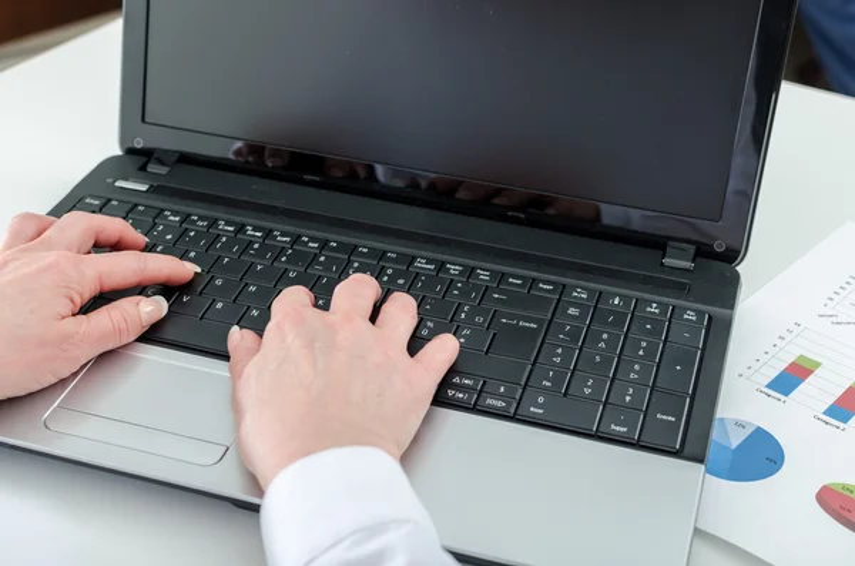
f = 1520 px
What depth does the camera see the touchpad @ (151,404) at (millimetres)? 706 mm.
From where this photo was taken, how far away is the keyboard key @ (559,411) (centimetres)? 69.6 cm.
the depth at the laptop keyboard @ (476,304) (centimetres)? 76.0 cm.
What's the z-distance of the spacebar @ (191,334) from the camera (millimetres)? 743 mm.
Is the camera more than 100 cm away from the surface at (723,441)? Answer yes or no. No.
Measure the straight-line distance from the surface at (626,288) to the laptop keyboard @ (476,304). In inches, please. 3.1 in.
